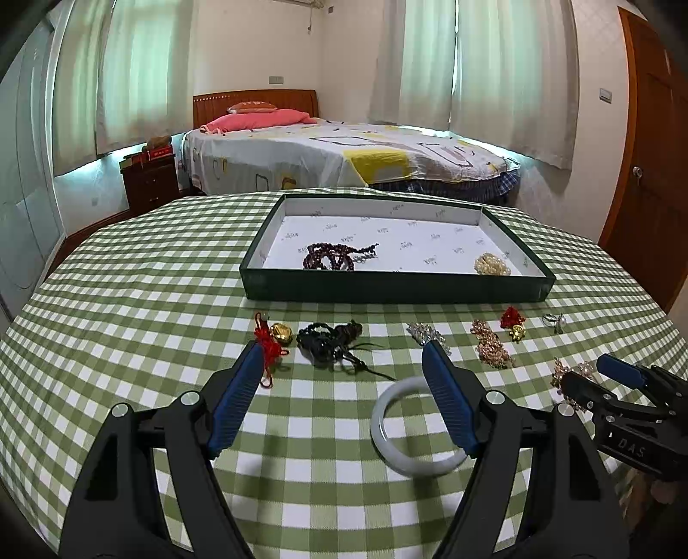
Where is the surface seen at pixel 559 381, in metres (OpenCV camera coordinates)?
(0.184, 0.089, 0.157)

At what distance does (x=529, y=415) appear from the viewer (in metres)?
0.064

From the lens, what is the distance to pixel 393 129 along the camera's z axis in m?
1.647

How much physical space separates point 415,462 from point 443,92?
205.5cm

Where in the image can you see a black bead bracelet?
(329, 344)

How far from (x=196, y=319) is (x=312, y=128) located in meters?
1.477

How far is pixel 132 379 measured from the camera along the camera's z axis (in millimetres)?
147

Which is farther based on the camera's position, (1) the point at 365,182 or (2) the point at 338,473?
(1) the point at 365,182

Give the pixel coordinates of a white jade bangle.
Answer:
(377, 424)

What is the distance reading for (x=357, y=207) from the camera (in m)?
0.398

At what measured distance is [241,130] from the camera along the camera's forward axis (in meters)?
1.579

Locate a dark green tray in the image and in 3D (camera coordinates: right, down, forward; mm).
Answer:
(396, 288), at (46, 9, 231)

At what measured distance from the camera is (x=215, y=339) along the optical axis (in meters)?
0.194

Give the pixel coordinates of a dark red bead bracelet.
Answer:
[329,256]

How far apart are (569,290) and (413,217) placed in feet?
0.880

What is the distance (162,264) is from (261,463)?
0.897 ft

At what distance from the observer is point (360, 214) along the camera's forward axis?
402mm

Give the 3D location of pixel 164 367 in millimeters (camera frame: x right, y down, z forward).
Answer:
(-140, 70, 164)

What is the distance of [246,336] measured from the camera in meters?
0.200

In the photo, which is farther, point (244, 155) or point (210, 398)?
point (244, 155)

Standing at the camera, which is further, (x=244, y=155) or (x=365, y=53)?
(x=365, y=53)
